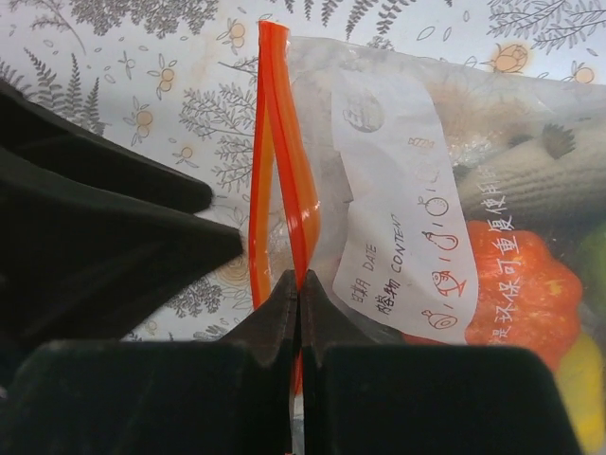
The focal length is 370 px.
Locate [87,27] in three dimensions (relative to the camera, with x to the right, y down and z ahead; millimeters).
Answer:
(-165, -156, 280)

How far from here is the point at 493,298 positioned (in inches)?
7.04

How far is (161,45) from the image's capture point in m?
0.272

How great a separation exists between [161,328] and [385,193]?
22.2 cm

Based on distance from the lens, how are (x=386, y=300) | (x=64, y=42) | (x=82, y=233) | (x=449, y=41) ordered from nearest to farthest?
(x=82, y=233) → (x=386, y=300) → (x=449, y=41) → (x=64, y=42)

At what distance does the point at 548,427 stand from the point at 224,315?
0.273 meters

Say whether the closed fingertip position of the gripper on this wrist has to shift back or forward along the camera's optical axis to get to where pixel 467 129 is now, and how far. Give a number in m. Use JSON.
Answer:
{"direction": "forward", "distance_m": 0.080}

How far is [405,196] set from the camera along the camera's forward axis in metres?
0.160

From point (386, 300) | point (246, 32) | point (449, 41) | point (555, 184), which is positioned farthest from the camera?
point (246, 32)

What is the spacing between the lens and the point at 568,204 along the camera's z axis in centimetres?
19.9

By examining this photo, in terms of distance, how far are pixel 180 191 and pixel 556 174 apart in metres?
0.200

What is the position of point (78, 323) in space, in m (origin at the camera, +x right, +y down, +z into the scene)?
(-0.073, 0.030, 0.120)

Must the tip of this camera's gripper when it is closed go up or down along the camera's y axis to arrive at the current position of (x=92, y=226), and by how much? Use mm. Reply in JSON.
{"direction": "up", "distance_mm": 21}

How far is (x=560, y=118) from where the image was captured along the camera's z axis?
0.219 meters

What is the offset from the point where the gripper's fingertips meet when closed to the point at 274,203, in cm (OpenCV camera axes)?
(-1.9, -3.9, 11.4)

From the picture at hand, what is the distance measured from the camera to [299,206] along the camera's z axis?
0.411 feet

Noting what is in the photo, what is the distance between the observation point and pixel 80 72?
28.5cm

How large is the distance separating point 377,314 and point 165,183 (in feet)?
0.351

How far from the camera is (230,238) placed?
144mm

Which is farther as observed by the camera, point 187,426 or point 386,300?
point 386,300

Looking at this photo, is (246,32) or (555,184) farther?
(246,32)

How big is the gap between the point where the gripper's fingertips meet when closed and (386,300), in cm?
3.6

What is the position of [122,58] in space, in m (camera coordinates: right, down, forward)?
(-0.136, -0.131, 0.278)

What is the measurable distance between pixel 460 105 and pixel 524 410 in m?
0.237

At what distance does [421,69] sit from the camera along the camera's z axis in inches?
9.38

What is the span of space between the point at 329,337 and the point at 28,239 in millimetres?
85

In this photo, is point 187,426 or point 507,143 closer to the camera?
point 187,426
